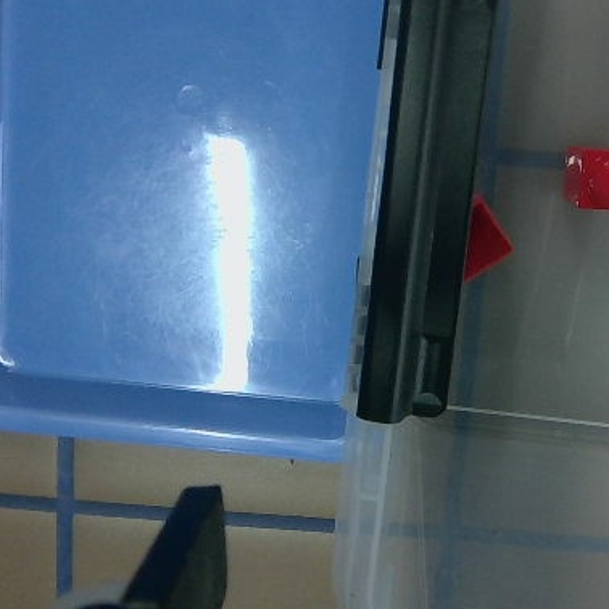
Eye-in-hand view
| end effector tip to the knob-topped red block distance | 24.7 centimetres |
